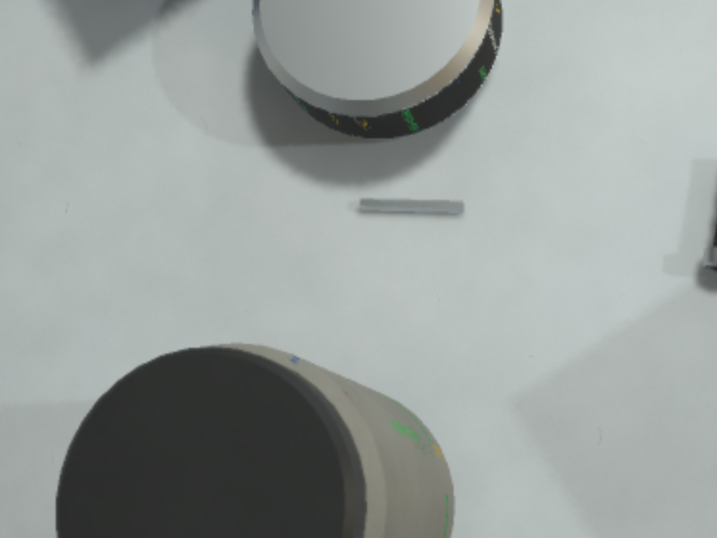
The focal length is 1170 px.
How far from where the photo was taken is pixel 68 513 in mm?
274

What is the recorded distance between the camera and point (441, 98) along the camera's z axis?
39.3 cm

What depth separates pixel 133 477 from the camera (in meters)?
0.272

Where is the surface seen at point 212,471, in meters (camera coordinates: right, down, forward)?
(-0.033, 0.046, 0.268)

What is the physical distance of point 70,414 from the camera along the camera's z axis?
42.7 cm

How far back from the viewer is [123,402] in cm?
27.6

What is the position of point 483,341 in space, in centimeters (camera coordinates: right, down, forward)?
(4.2, 2.4, 39.9)

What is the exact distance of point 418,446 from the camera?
0.343 metres

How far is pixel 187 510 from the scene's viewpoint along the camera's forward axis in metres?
0.267

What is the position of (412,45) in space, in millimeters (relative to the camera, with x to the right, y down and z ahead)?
(18, -75, 387)

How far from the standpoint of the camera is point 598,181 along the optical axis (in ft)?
1.313

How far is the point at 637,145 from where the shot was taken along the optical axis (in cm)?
40.0
